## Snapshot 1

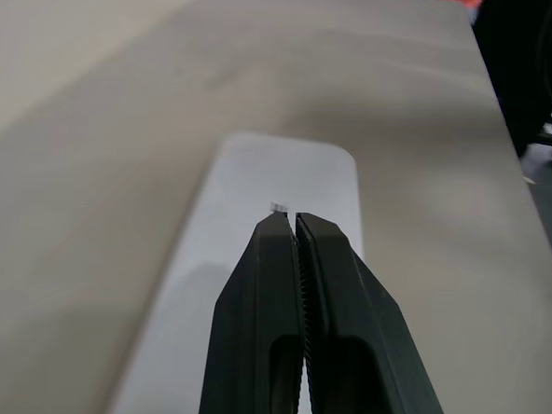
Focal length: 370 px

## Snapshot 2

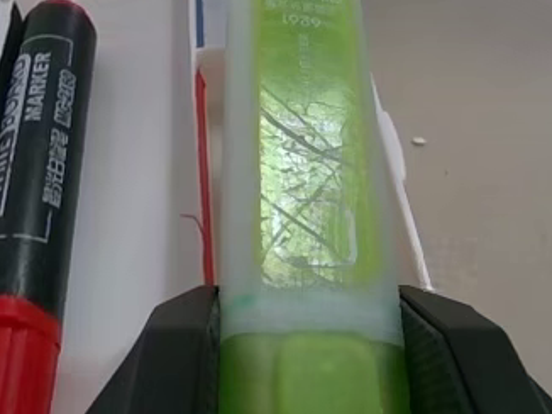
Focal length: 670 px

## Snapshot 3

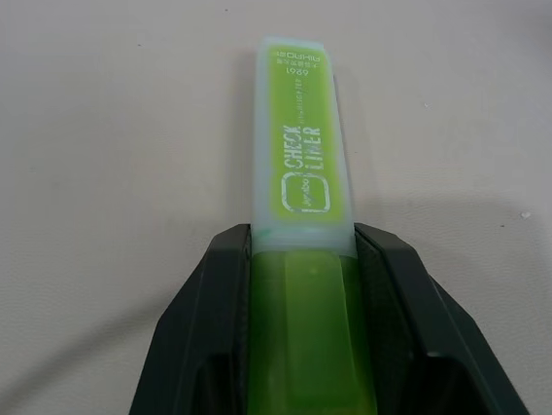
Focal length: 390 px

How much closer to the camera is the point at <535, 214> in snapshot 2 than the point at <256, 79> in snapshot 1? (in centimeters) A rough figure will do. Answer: 20cm
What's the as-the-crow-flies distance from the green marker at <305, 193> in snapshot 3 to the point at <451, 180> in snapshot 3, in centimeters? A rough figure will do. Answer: 5cm
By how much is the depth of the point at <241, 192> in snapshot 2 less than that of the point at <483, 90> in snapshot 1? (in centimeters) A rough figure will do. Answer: 26cm
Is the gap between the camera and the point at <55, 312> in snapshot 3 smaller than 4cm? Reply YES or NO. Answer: NO
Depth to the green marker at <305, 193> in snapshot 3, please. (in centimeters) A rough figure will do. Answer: 10cm
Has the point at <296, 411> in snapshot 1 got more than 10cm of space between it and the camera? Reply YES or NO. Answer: NO
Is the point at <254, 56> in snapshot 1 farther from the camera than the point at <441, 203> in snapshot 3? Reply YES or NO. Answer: YES
